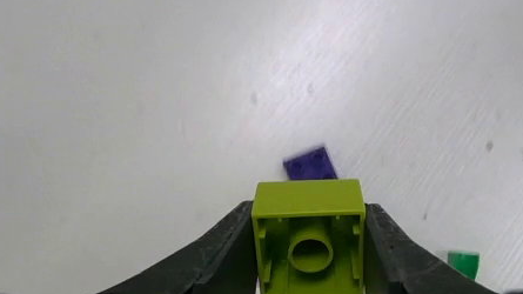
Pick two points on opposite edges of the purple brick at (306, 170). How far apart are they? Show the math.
True span: about 3.0 cm
Edge pixels: (289, 177), (330, 161)
Span in the image = sqrt((330 - 289)^2 + (177 - 161)^2) = 44 px
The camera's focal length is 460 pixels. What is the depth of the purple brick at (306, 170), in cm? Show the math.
Depth = focal length * true span / span in the image = 460 * 3.0 / 44 = 31.4 cm
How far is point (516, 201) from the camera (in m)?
0.324
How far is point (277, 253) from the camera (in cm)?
14.4
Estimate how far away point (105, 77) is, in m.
0.333
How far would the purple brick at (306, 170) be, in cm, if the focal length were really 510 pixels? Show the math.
Depth = focal length * true span / span in the image = 510 * 3.0 / 44 = 34.8 cm
